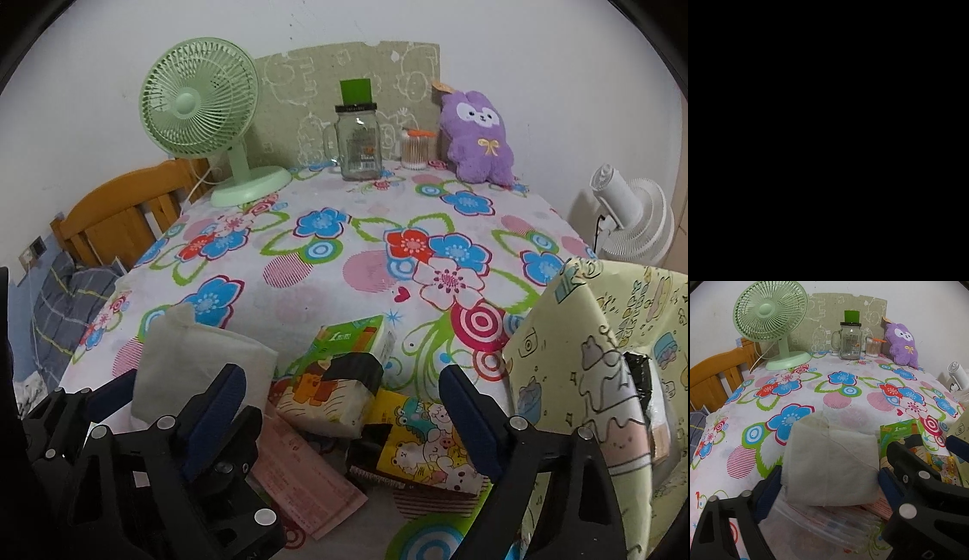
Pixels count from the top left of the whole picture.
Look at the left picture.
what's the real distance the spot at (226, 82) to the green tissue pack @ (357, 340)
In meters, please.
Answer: 0.388m.
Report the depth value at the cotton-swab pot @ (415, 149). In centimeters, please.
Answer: 43.9cm.
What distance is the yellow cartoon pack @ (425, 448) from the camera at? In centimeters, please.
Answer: 11.4cm.
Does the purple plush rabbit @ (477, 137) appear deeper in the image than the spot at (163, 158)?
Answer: Nope.
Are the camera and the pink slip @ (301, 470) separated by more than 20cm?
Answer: Nope.
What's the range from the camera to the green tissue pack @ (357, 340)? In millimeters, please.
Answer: 149mm.
